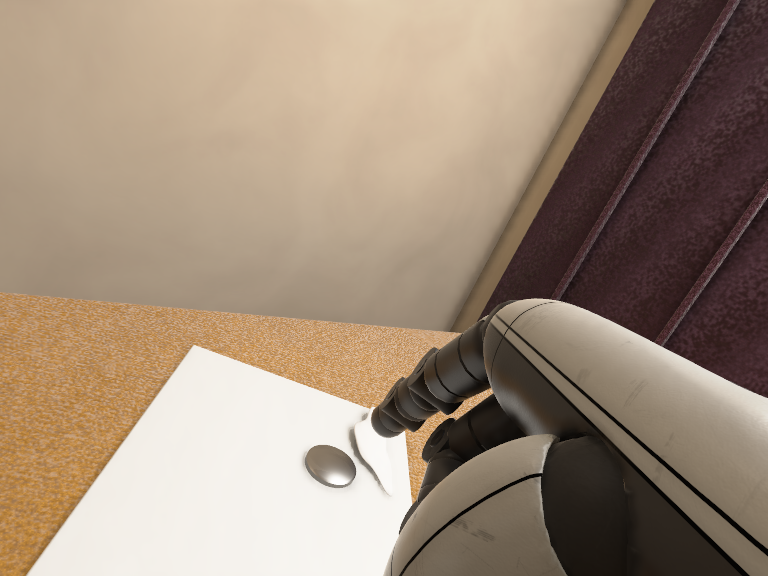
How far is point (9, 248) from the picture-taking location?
3.684 ft

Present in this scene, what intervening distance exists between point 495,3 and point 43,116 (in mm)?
1205

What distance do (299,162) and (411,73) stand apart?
41.0 centimetres

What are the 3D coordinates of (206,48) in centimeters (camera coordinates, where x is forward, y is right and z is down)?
(112.9, -39.7, -53.6)

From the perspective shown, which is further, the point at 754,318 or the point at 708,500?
the point at 754,318

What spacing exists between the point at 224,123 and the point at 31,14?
409 mm

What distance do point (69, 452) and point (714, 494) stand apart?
60.4 cm

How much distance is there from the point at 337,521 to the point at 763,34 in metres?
1.620

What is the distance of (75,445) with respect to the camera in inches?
21.11

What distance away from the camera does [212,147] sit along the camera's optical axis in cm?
124.6

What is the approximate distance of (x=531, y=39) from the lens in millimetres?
1600

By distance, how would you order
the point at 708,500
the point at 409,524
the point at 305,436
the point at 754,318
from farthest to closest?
the point at 754,318, the point at 305,436, the point at 409,524, the point at 708,500

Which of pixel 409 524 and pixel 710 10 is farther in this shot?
pixel 710 10

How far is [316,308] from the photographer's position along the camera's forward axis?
5.561ft

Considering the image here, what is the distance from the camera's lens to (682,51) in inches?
59.06

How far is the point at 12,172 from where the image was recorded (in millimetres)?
1055

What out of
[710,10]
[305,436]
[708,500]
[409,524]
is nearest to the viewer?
[708,500]

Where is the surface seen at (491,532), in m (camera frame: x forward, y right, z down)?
(0.095, 0.020, 0.046)

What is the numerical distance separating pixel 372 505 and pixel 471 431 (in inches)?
18.95

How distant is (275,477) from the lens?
60.7 cm

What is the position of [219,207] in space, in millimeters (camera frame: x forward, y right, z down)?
(1334, -435, -213)

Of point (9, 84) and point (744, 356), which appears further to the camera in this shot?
point (744, 356)

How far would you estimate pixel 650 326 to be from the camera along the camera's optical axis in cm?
147.8
